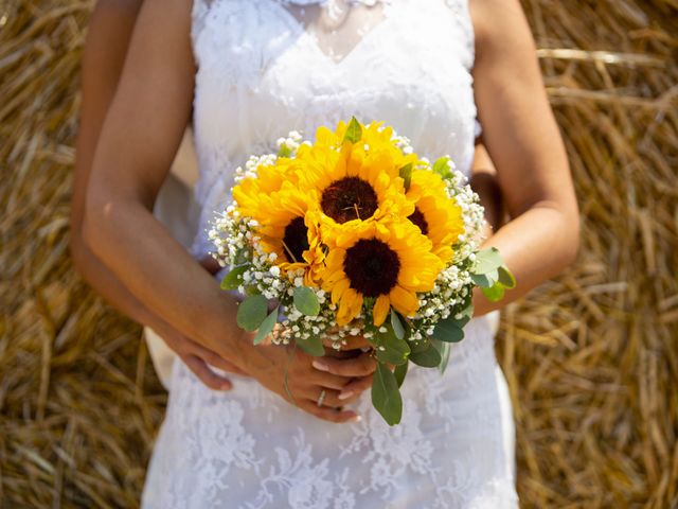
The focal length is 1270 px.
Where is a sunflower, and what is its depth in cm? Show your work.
Position in the image: (379, 268)
Opposite edges: (322, 285), (431, 252)
Apparent size = √((431 - 322)² + (285 - 252)²) = 114 px
Real size ≈ 10.7 cm
Distance from the camera = focal length · real size / apparent size = 1270 · 10.7 / 114 = 119.2 cm
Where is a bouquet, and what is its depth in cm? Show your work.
Position in the image: (356, 249)
Opposite edges: (233, 194), (500, 298)
Apparent size = √((500 - 233)² + (298 - 194)²) = 287 px
Real size ≈ 27.7 cm
Distance from the camera = focal length · real size / apparent size = 1270 · 27.7 / 287 = 122.6 cm
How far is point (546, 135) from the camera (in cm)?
152.1
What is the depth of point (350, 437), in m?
1.474
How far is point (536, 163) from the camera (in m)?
1.515
